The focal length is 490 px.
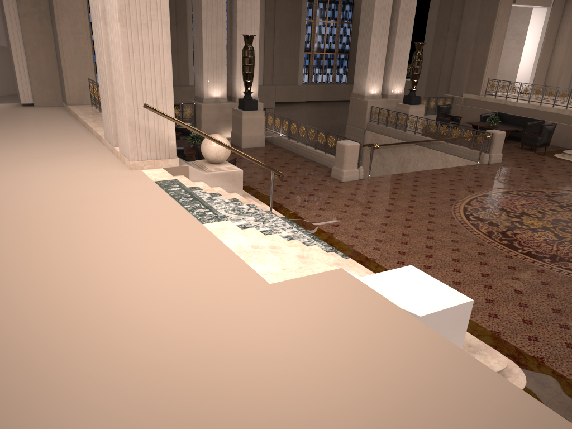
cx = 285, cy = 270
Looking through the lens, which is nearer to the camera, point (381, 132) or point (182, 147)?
point (182, 147)

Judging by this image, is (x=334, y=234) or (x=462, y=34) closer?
(x=334, y=234)

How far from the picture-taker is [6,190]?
20.2ft

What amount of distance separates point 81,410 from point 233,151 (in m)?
5.19

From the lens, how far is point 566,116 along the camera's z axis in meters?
15.6

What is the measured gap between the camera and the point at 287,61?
71.9 ft

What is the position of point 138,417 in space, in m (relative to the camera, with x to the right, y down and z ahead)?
(-0.82, 0.81, 2.73)

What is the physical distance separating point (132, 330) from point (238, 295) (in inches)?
35.9

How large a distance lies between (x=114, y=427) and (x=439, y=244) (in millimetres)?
6302

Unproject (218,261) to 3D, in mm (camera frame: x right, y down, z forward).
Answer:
(-634, -87, 4597)

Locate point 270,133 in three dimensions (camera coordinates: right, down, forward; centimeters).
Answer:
(-44, -394, 1413)

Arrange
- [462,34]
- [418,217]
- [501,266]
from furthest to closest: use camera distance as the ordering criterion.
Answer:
[462,34]
[418,217]
[501,266]

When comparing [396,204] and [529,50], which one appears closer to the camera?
[396,204]

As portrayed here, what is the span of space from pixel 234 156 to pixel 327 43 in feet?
44.9

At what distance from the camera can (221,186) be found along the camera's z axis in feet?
26.6

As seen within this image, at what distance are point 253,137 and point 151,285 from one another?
10014 millimetres

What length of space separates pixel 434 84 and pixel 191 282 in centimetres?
1900

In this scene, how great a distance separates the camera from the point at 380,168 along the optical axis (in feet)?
54.4

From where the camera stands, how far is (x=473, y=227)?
8.65 m

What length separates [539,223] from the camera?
8.98m

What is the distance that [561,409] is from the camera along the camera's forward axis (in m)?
4.42

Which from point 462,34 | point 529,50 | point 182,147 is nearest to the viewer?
point 182,147

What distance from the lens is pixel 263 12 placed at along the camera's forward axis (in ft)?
67.5
